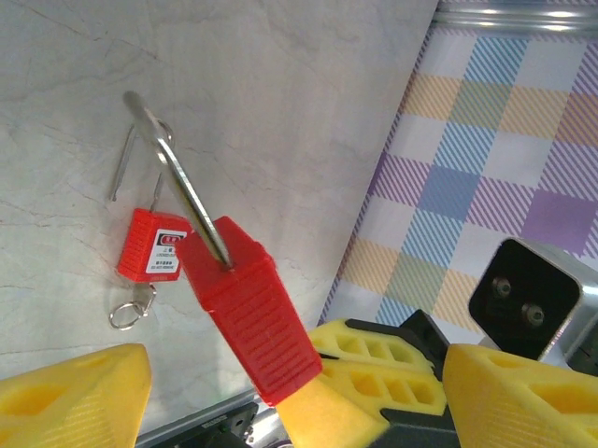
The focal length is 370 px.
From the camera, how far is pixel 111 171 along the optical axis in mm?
216

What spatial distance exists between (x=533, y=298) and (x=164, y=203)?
0.728ft

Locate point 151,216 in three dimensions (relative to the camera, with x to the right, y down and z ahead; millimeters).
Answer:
(-90, -6, 232)

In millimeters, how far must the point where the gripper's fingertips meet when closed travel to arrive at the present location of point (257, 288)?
22

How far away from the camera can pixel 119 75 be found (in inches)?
7.91

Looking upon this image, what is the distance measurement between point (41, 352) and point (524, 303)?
252mm

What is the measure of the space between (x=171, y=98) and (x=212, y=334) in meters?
0.23

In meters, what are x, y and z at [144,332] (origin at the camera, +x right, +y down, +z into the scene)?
(-0.115, 0.083, 0.280)

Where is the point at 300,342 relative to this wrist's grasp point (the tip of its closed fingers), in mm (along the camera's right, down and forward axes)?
(1, -3, 8)

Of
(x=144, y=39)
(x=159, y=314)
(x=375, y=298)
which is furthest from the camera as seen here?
(x=375, y=298)

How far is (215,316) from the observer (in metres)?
0.09

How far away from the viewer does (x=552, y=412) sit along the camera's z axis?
0.06 m

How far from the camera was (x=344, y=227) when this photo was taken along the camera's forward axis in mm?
595

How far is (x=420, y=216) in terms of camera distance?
2.224 ft

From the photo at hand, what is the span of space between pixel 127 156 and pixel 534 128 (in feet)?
2.20

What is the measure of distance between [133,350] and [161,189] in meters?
0.18

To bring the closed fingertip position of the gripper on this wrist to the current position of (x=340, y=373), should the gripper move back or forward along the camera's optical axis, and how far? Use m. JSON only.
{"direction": "forward", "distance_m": 0.030}

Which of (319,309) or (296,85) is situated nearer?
(296,85)

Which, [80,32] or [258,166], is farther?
[258,166]

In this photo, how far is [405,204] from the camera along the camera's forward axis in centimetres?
69.3

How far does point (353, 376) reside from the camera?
126mm

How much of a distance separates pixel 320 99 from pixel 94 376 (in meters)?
0.38

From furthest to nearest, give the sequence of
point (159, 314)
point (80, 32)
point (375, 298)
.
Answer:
point (375, 298)
point (159, 314)
point (80, 32)

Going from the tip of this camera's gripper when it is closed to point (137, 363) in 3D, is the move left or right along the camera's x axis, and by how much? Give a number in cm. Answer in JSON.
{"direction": "left", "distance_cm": 3.8}

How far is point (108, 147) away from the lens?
0.687 ft

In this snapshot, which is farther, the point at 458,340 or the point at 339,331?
the point at 458,340

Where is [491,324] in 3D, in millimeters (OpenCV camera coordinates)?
(85, 42, 155)
